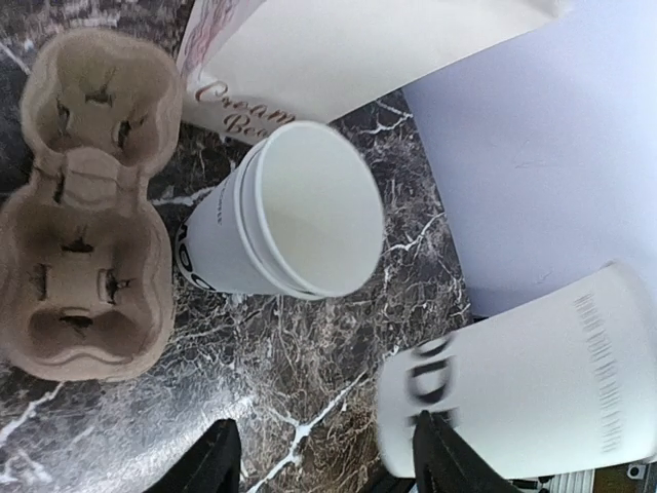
How much distance separates the camera from the spot at pixel x=518, y=444?
[1] 20 mm [2] 43 mm [3] 91 mm
Answer: [3]
How much more distant from the viewpoint is the spot at pixel x=455, y=289 than the spot at pixel x=184, y=201?
[1] 1092 mm [2] 298 mm [3] 571 mm
Answer: [2]
Quick one: depth of the spot at pixel x=110, y=455?
[1] 350 mm [2] 717 mm [3] 171 mm
Answer: [3]
Judging from the image, how far is the spot at pixel x=110, y=455 from the spot at pixel x=606, y=89?
[1] 6319 mm [2] 747 mm [3] 3102 mm [4] 1522 mm
Answer: [2]
